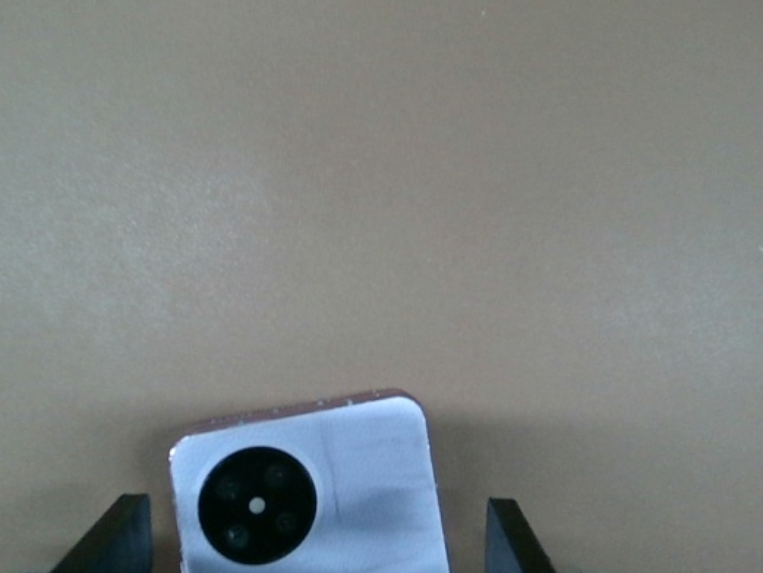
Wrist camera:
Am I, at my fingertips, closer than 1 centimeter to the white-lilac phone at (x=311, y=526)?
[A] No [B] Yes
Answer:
[A]
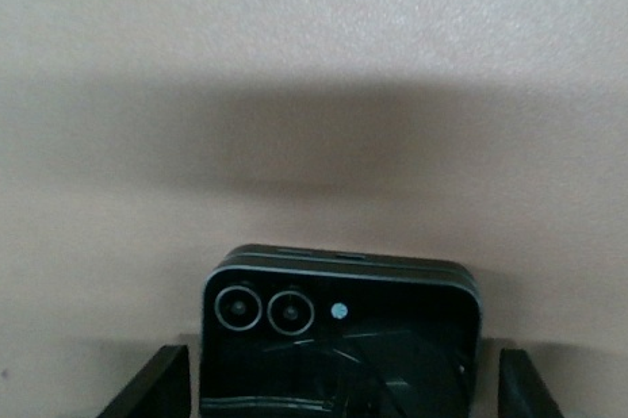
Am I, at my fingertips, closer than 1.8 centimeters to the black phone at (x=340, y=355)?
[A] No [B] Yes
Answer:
[A]
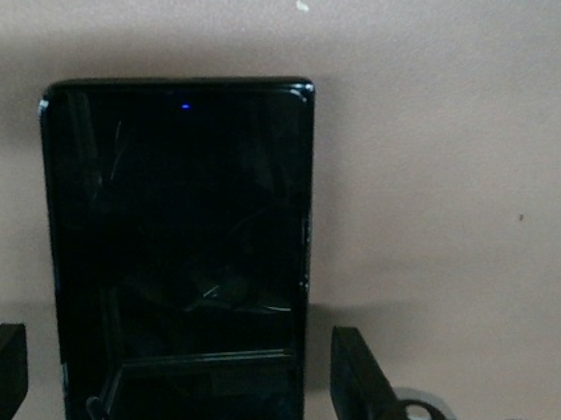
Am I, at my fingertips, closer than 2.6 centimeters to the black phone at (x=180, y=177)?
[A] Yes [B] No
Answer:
[B]
